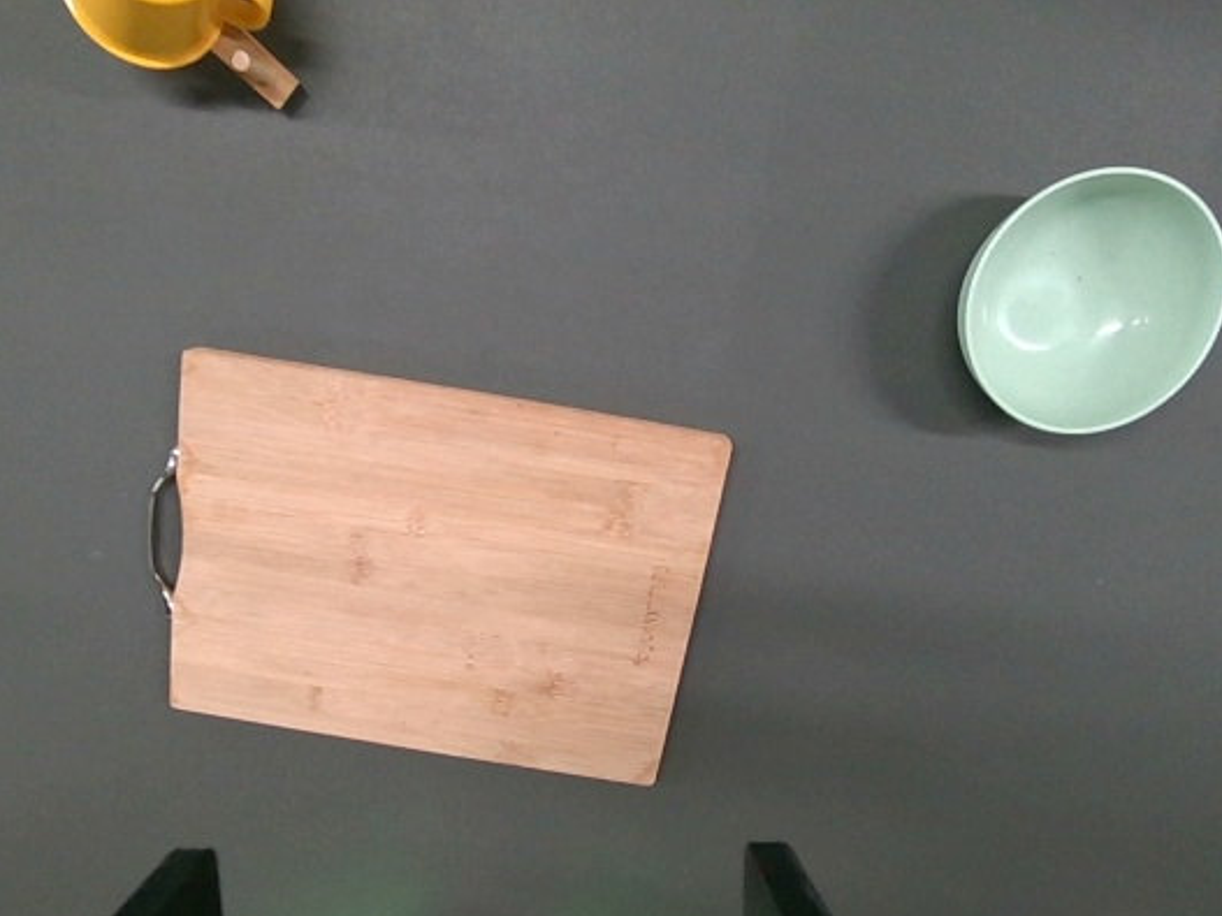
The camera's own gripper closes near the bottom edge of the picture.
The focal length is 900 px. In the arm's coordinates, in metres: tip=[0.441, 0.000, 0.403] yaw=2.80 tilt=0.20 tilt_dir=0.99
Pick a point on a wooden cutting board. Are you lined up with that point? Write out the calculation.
Wooden cutting board: at (425, 566)
Where the gripper would land: (554, 486)
Gap right in the image ≈ -0.082 m
Gap up in the image ≈ -0.050 m
Image right, in the arm's axes = (cos(yaw), sin(yaw)) = (cos(2.80), sin(2.80)) = (-0.942, 0.335)
Image up, in the arm's axes = (-sin(yaw), cos(yaw)) = (-0.335, -0.942)
Move = gap right × image right + gap up × image up = -0.082 × (-0.942, 0.335) + (-0.050) × (-0.335, -0.942) = (0.094, 0.020) m
Target = tip + move = (0.441, 0.000) + (0.094, 0.020) = (0.535, 0.020) m
Distance to move = √(0.094² + 0.020²) = 0.096 m
Lined up (within 0.02 m)? 0.096 ≥ 0.02, so no
